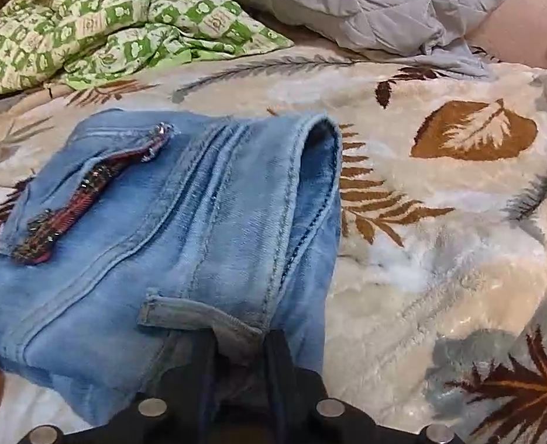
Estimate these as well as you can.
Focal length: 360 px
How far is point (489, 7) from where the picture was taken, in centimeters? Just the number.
38.5
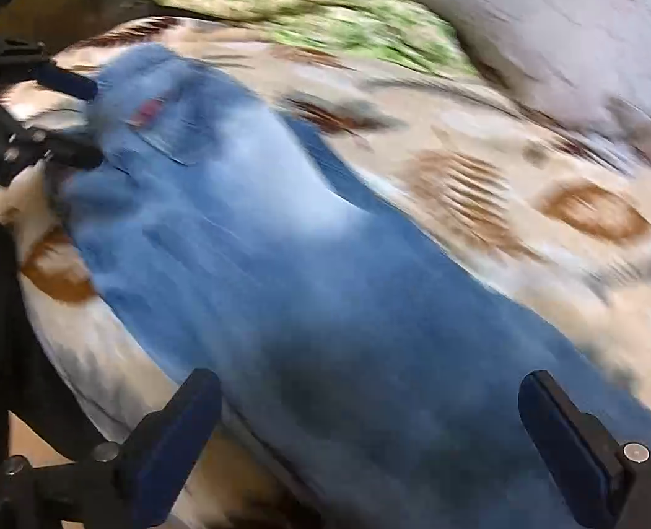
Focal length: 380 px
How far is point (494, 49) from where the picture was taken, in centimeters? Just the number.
46.4
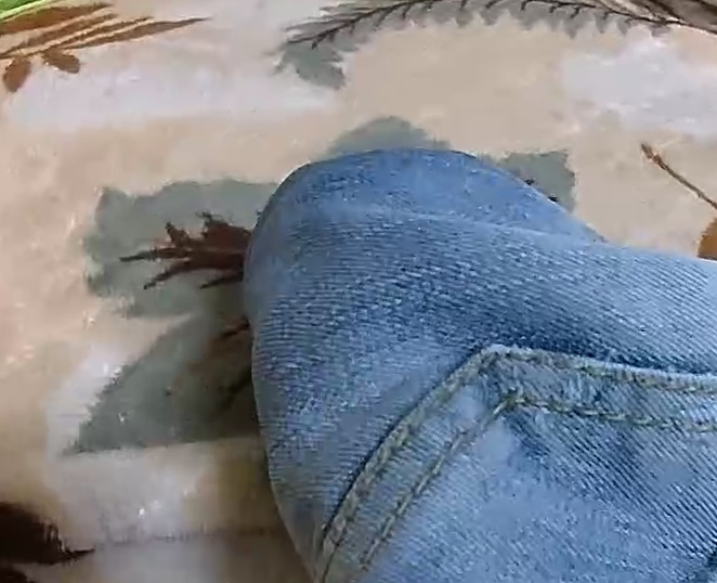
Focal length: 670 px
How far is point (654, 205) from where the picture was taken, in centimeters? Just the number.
21.6
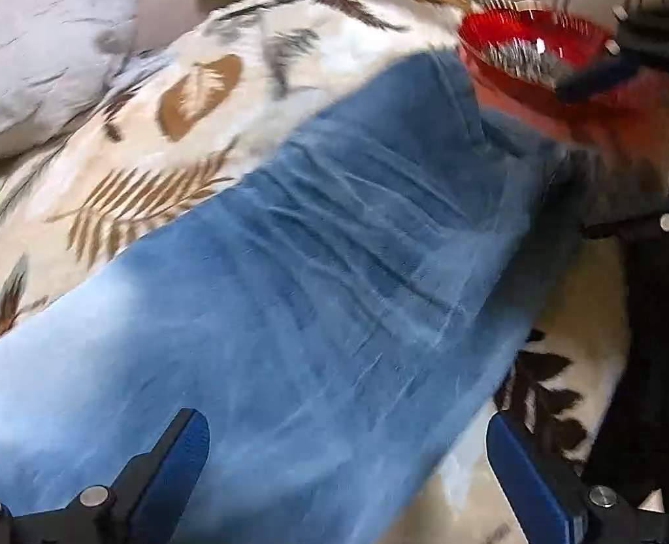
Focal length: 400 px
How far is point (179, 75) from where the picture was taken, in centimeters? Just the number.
41.7
